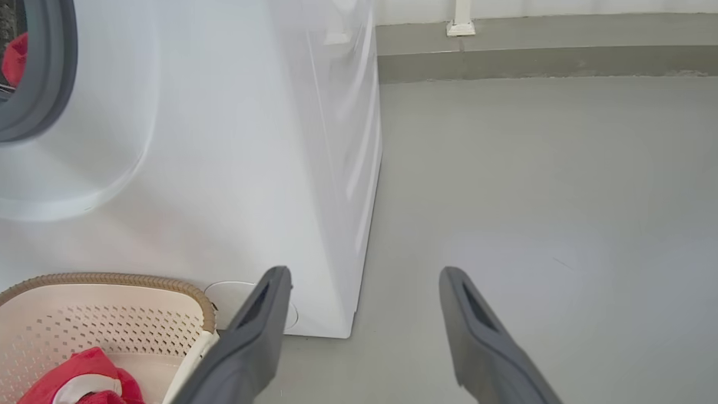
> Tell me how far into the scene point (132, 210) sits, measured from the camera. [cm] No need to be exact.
34 centimeters
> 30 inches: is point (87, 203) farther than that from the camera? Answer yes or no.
no
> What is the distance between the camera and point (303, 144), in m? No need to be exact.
0.28 meters
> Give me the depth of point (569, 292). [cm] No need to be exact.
51 centimeters
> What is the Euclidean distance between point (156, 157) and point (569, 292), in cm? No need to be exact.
52 centimeters
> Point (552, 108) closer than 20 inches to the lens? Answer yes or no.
no
